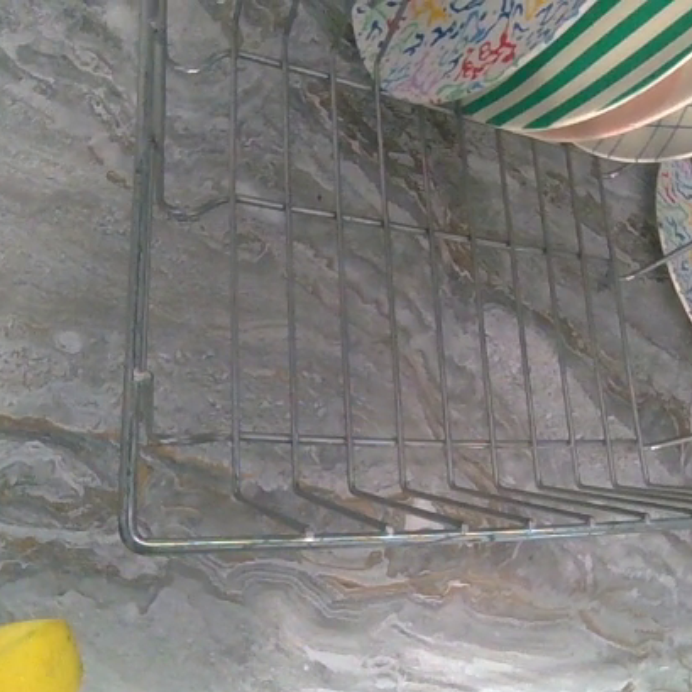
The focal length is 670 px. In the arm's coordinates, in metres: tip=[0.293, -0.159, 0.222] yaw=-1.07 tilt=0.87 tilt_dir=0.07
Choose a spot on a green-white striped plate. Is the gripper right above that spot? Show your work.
Green-white striped plate: at (621, 46)
Where the gripper would land: (182, 637)
Gap right in the image ≈ 0.147 m
Gap up in the image ≈ 0.255 m
Image right, in the arm's axes = (cos(yaw), sin(yaw)) = (cos(-1.07), sin(-1.07)) = (0.480, -0.877)
Image up, in the arm's axes = (-sin(yaw), cos(yaw)) = (0.877, 0.480)
Move = gap right × image right + gap up × image up = 0.147 × (0.480, -0.877) + 0.255 × (0.877, 0.480) = (0.294, -0.007) m
Goal = tip + move = (0.293, -0.159) + (0.294, -0.007) = (0.587, -0.166) m
Distance to move = √(0.294² + (-0.007)²) = 0.294 m
Lined up (within 0.02 m)? 0.294 ≥ 0.02, so no
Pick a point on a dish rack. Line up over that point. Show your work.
Dish rack: at (430, 283)
Where the gripper would land: (182, 637)
Gap right in the image ≈ 0.112 m
Gap up in the image ≈ 0.185 m
Image right, in the arm's axes = (cos(yaw), sin(yaw)) = (cos(-1.07), sin(-1.07)) = (0.480, -0.877)
Image up, in the arm's axes = (-sin(yaw), cos(yaw)) = (0.877, 0.480)
Move = gap right × image right + gap up × image up = 0.112 × (0.480, -0.877) + 0.185 × (0.877, 0.480) = (0.216, -0.009) m
Goal = tip + move = (0.293, -0.159) + (0.216, -0.009) = (0.509, -0.168) m
Distance to move = √(0.216² + (-0.009)²) = 0.216 m
Lined up before the move (within 0.02 m)? 0.216 ≥ 0.02, so no
